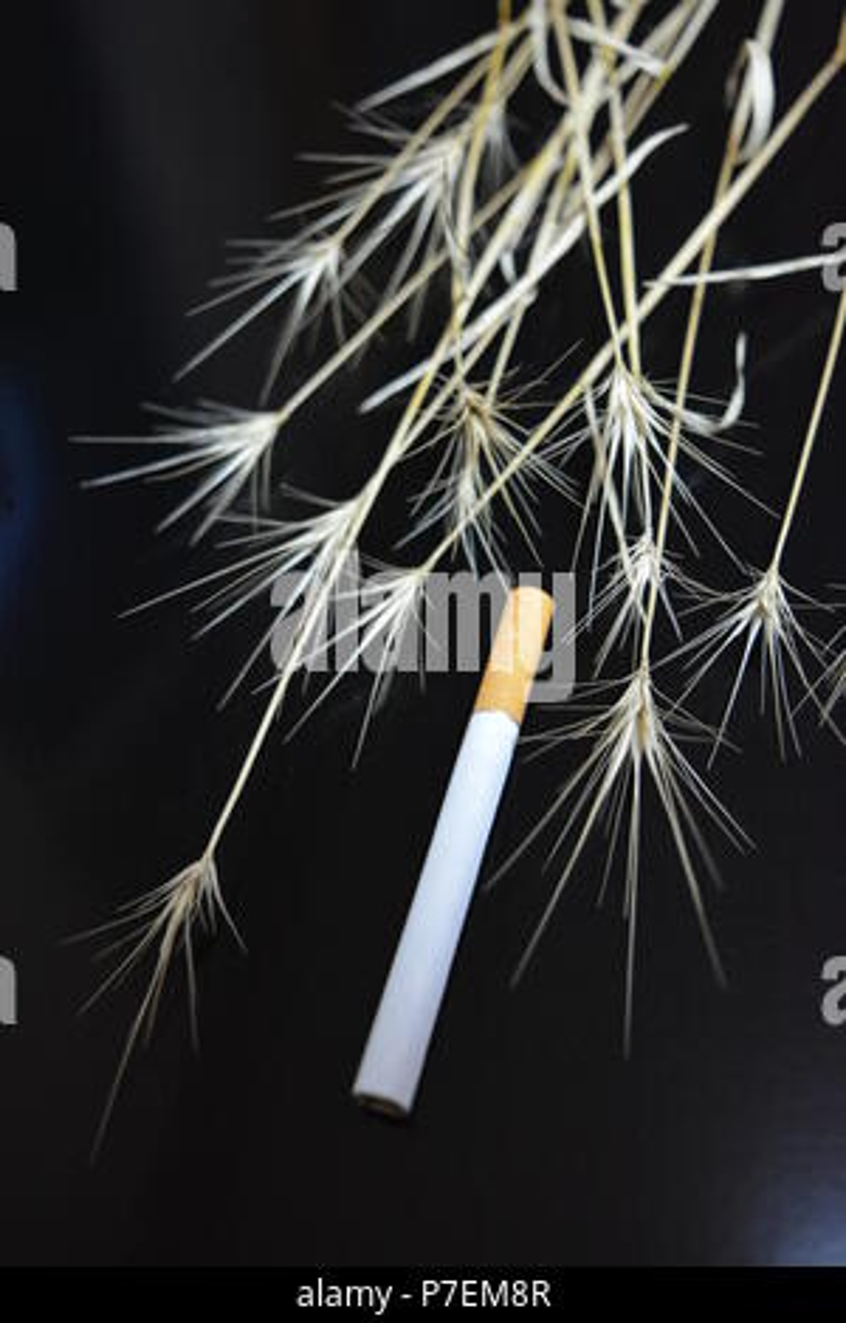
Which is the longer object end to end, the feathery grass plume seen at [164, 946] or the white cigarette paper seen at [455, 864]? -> the white cigarette paper
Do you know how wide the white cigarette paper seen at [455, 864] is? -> 0.7 cm
